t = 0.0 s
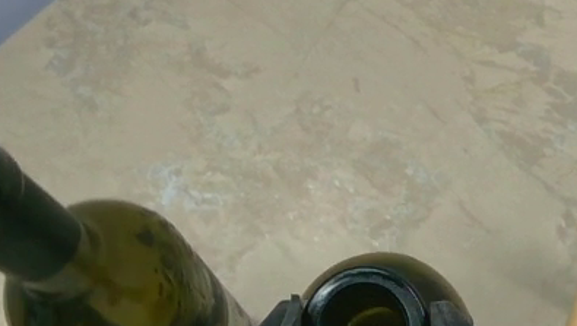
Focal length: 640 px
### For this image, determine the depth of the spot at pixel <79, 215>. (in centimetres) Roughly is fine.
25 centimetres.

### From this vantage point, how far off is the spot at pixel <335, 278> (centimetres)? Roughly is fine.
15 centimetres.

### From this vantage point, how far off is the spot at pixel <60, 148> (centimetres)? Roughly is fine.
53 centimetres.

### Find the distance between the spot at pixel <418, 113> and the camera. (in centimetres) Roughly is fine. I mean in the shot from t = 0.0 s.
50 centimetres.

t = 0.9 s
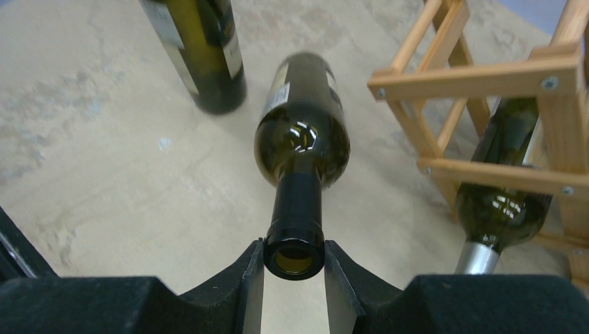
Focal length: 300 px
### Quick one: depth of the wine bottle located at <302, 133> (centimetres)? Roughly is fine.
18 centimetres.

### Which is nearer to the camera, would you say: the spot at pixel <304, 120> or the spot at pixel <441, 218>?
The spot at pixel <304, 120>.

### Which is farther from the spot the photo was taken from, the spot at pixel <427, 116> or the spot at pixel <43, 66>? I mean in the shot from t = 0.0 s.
The spot at pixel <43, 66>.

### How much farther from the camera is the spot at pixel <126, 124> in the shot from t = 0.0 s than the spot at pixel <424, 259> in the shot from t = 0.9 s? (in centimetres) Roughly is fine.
18 centimetres.

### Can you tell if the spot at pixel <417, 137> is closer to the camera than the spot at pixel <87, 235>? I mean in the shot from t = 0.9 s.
Yes.

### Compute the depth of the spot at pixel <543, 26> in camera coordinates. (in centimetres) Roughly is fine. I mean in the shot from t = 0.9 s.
46 centimetres.

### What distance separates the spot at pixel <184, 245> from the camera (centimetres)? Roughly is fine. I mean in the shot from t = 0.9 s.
34 centimetres.

